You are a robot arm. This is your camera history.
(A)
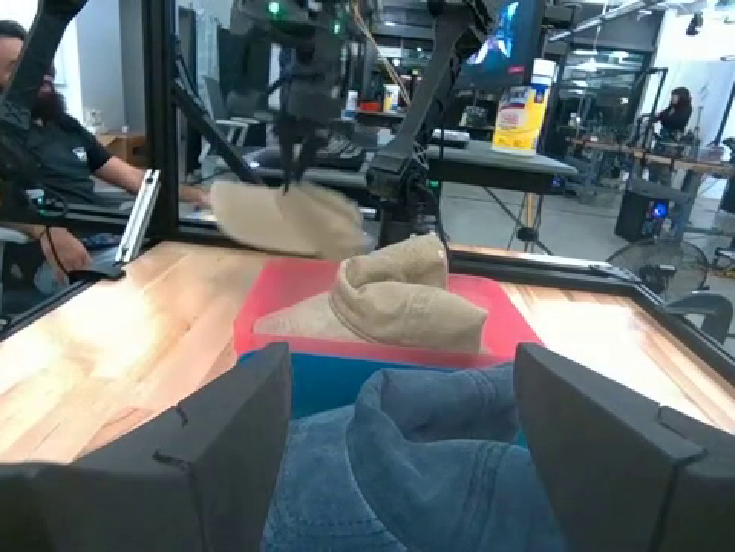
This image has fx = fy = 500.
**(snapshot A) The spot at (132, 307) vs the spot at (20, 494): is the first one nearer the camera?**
no

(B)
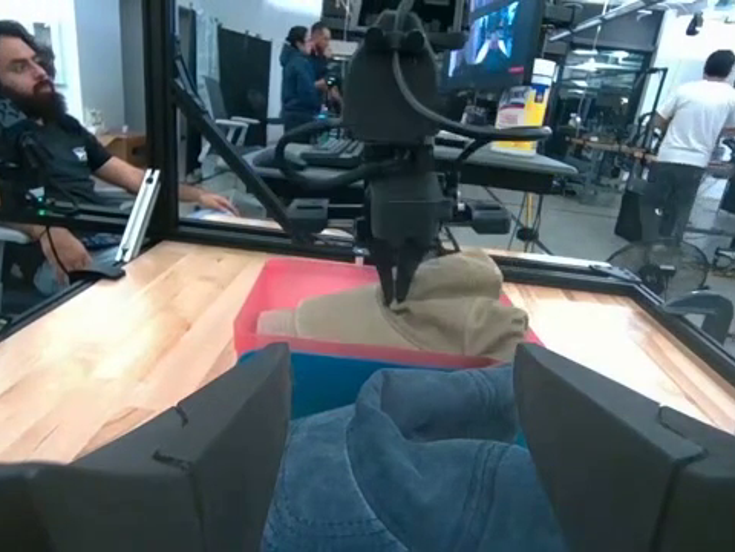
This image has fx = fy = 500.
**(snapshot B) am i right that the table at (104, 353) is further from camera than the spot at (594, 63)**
no

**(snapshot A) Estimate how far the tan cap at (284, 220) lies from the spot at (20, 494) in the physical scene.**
The distance is about 562 mm.

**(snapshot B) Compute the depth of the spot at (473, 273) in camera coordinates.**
Its depth is about 418 mm.

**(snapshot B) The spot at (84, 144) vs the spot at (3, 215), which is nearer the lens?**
The spot at (3, 215), by the look of it.

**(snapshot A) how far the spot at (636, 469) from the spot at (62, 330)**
The distance is about 536 mm.

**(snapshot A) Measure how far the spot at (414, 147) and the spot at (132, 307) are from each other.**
roughly 428 mm

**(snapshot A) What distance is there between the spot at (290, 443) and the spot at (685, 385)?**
About 445 mm apart.

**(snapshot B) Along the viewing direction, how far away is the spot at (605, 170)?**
It's roughly 4770 mm from the lens.

